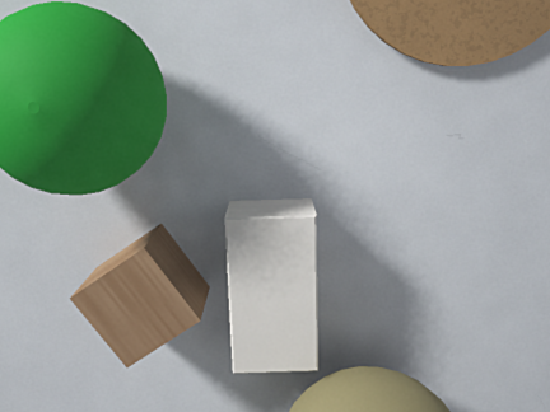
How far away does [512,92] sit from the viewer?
20.3cm

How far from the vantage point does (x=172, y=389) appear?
22.9 cm

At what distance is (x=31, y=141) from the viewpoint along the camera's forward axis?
15.1 cm

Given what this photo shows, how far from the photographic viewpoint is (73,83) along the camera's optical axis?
0.486 ft

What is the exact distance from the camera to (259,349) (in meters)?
0.197

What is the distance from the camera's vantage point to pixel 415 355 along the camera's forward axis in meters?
0.226

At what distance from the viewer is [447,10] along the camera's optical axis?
0.632 ft

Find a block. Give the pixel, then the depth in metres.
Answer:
(143, 296), 0.187 metres

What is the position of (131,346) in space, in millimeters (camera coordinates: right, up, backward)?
(-47, -47, -191)

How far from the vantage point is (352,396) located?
18.5 cm
